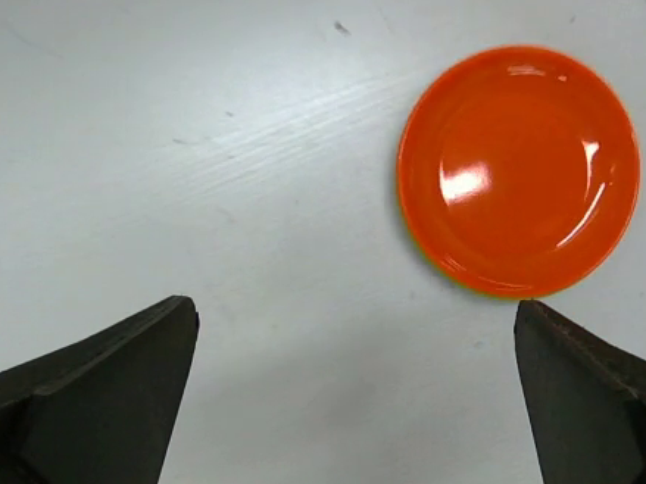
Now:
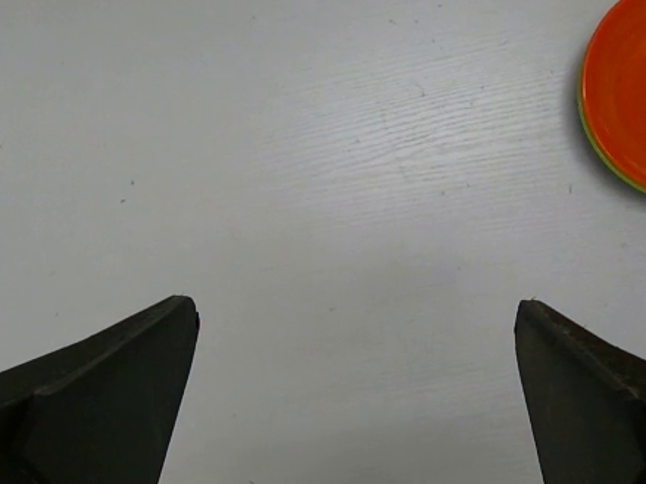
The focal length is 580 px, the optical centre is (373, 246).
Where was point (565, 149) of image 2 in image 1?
[393, 259]
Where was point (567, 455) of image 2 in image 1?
on the gripper
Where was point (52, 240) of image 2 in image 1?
out of view
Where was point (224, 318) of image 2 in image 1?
out of view
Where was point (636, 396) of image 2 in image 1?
on the gripper
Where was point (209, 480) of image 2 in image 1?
out of view
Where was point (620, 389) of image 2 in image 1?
on the gripper
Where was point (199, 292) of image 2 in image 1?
out of view
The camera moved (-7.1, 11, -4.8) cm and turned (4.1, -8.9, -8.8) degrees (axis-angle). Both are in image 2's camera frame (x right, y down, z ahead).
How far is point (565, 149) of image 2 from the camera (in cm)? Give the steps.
Match in image 1: (393, 259)
Lens distortion: small
With the camera's turn undone = (393, 259) rotated by (-4.1, 8.9, 8.8) degrees = (479, 311)
Parallax in y = 311 - 149 = 162 px
Pixels from centre = 311 - 246 = 65 px
Depth = (focal length * move down - pixels from centre * move ahead) / parallax = (580 * 11 - 65 * (-4.8)) / 162 = (6380 - (-312)) / 162 = 6692 / 162 = 41.3 cm
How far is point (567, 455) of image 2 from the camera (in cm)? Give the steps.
Match in image 1: it moves with the camera, so can't triangulate
Depth ~ 10.8 cm
